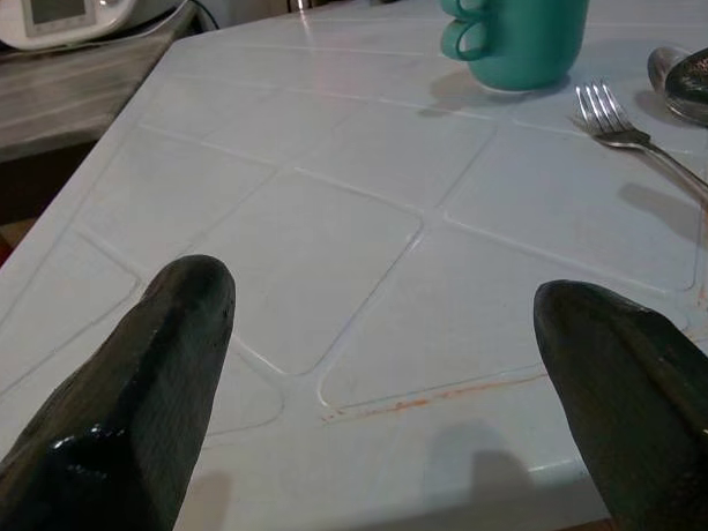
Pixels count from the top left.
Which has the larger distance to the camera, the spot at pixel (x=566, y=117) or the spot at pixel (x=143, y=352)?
the spot at pixel (x=566, y=117)
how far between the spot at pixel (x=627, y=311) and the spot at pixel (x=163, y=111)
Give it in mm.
around 444mm
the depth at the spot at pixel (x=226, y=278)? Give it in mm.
around 98mm
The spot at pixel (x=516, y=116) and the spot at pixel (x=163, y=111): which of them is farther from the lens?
the spot at pixel (x=163, y=111)
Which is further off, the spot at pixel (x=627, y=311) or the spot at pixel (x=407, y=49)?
the spot at pixel (x=407, y=49)
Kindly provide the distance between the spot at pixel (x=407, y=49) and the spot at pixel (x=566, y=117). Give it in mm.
around 221mm
